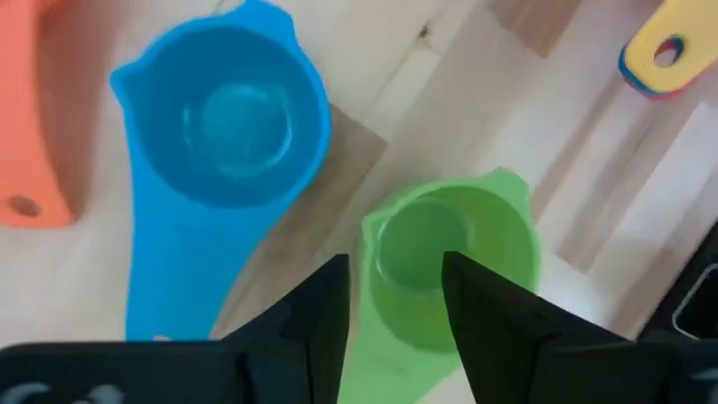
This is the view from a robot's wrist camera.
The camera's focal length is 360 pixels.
Q: Which side of the light blue cup at (x=219, y=118), right or left in the camera view, faces away from the green cup at (x=417, y=249)?
A: left
Q: Which thirds line would the light blue cup at (x=219, y=118) have to cross the centre of the frame to reach: left or right?
A: right
